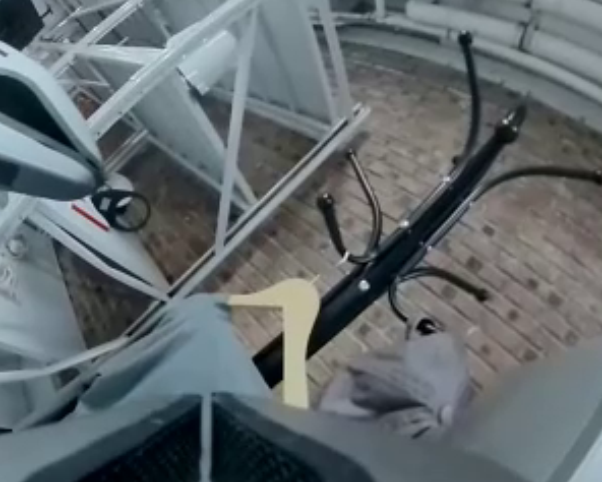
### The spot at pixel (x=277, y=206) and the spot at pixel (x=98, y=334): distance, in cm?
88.3 centimetres

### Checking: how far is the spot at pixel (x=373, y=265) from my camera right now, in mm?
423 millimetres

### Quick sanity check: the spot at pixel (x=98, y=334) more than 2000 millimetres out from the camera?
No

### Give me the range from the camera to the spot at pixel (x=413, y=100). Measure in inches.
48.4 inches

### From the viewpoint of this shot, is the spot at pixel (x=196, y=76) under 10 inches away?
No

